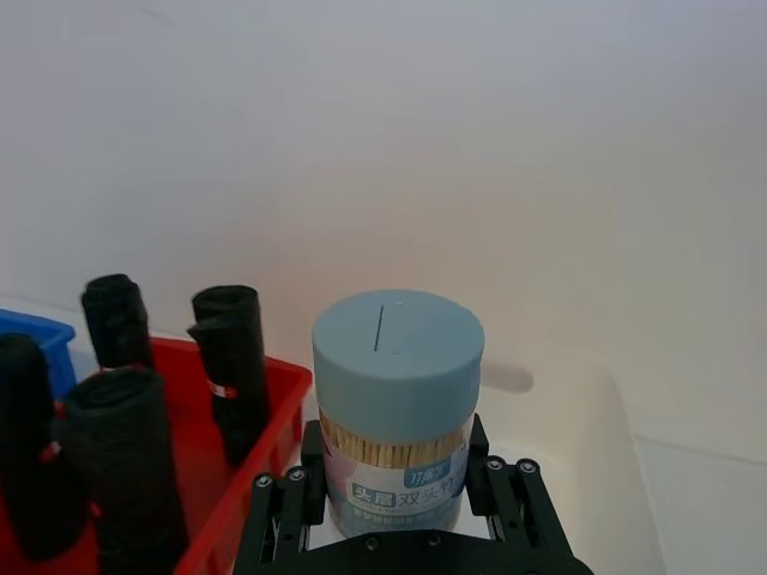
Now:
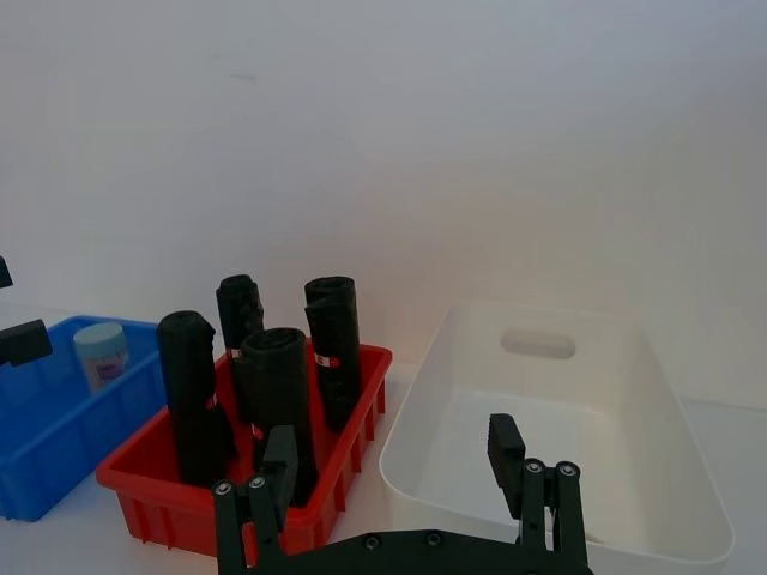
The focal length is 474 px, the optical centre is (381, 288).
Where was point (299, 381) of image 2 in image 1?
[150, 446]
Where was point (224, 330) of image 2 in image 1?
[94, 340]
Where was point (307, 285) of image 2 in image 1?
[196, 297]
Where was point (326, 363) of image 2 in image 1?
[221, 393]
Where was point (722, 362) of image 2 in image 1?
[697, 404]
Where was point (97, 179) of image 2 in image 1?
out of view
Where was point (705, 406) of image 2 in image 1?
[672, 449]
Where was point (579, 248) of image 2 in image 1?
[547, 261]
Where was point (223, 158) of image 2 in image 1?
[123, 115]
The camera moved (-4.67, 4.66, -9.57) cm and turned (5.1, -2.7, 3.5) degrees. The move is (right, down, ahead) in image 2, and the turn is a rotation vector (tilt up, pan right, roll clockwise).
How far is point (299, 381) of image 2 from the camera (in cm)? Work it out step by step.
Same point in image 1: (150, 446)
Lens distortion: small
Corrected for the turn = (150, 446) rotated by (-5.1, 2.7, -3.5) degrees = (181, 504)
Parallax in y = 504 - 381 = 123 px
Pixels from centre = 504 - 288 = 216 px
Depth = (focal length * move down - pixels from centre * move ahead) / parallax = (474 * 4.66 - 216 * (-9.57)) / 123 = (2208.84 - (-2067.12)) / 123 = 4275.96 / 123 = 34.8 cm
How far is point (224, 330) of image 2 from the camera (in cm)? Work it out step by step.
Same point in image 1: (94, 340)
Lens distortion: small
Corrected for the turn = (94, 340) rotated by (-5.1, 2.7, -3.5) degrees = (125, 398)
Parallax in x = 125 - 224 = -99 px
Pixels from centre = 125 - 381 = -256 px
Depth = (focal length * move right - pixels from centre * move ahead) / parallax = (474 * (-4.67) - (-256) * (-9.57)) / (-99) = (-2213.58 - 2449.92) / (-99) = -4663.5 / (-99) = 47.1 cm
